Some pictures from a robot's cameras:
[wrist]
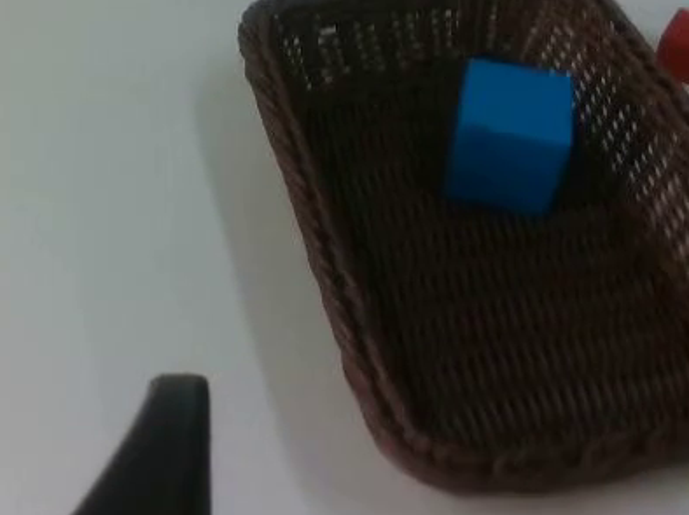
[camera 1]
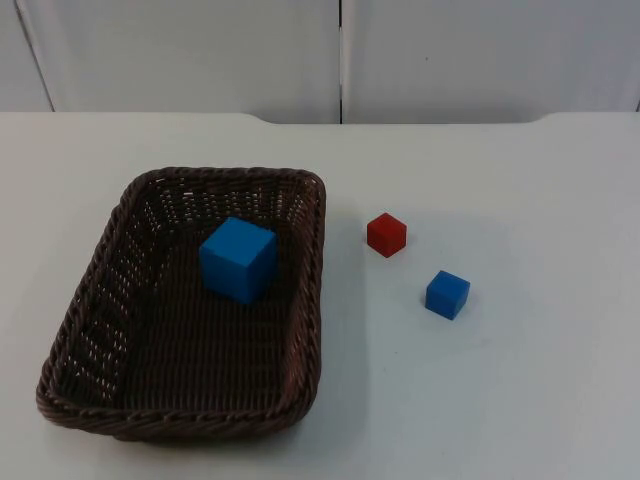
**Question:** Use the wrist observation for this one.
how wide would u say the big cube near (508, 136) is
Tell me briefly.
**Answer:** About 5.1 centimeters, judging by the image.

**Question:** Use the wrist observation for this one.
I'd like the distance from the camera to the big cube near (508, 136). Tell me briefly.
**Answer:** Maybe 48.8 centimeters.

